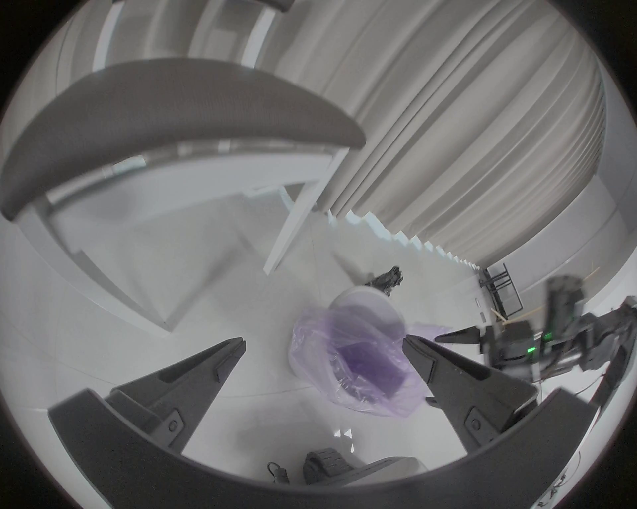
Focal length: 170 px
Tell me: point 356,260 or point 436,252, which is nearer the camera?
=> point 356,260
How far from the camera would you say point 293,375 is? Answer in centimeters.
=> 39.5
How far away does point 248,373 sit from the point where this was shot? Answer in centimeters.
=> 35.0
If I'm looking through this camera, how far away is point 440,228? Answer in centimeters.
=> 102.7
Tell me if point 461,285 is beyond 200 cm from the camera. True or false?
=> false
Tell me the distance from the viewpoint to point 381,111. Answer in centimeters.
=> 43.8
